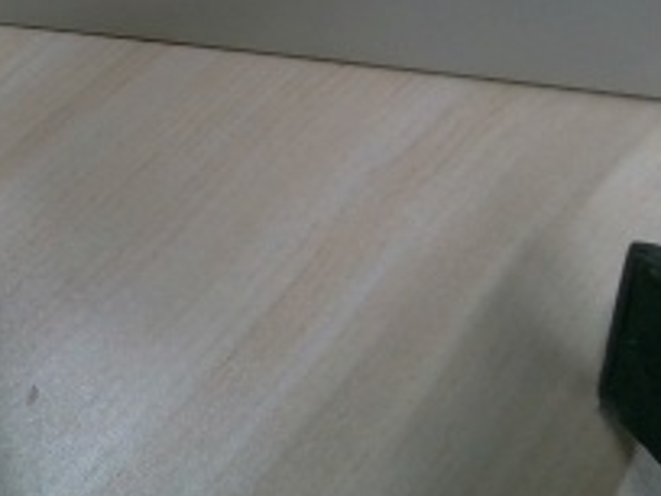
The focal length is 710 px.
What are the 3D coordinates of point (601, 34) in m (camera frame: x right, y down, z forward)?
(0.040, -0.033, 0.116)

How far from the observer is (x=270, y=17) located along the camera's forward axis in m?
0.11

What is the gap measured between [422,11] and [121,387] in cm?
7.3

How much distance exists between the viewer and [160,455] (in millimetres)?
93

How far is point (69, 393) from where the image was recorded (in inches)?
3.70

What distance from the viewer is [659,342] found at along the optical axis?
8.3 centimetres

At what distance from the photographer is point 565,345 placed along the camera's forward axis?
0.11 metres

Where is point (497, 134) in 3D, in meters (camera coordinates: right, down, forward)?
(0.027, -0.019, 0.125)

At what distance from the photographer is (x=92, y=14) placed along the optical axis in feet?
0.37

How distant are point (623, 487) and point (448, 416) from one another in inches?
0.94

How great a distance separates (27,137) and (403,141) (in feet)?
0.21

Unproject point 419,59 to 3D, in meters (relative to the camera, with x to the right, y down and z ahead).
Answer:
(0.014, -0.032, 0.122)

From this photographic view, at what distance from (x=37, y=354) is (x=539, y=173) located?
3.33 inches

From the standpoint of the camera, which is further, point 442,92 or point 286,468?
point 442,92

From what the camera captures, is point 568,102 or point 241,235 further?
point 568,102

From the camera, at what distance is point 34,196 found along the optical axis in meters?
0.10

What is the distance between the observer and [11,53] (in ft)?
0.38

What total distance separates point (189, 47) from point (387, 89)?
0.04 meters

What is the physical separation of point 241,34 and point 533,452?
77 mm

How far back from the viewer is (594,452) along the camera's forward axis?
0.10m

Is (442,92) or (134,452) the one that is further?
(442,92)
